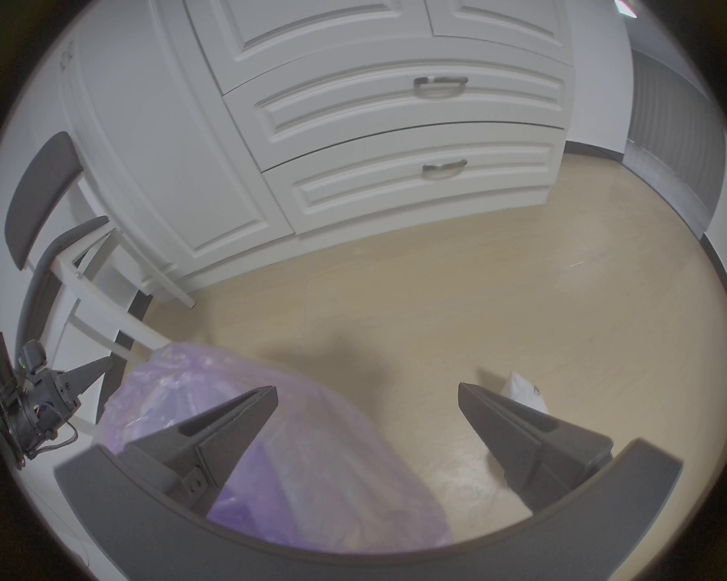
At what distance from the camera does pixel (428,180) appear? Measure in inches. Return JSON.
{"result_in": 16}
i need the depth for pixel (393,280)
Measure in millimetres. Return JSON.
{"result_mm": 436}
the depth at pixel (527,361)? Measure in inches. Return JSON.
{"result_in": 10}
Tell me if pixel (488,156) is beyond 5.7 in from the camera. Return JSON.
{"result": true}
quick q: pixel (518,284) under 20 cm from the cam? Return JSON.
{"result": false}
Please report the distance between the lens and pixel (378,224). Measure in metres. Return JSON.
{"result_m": 0.52}
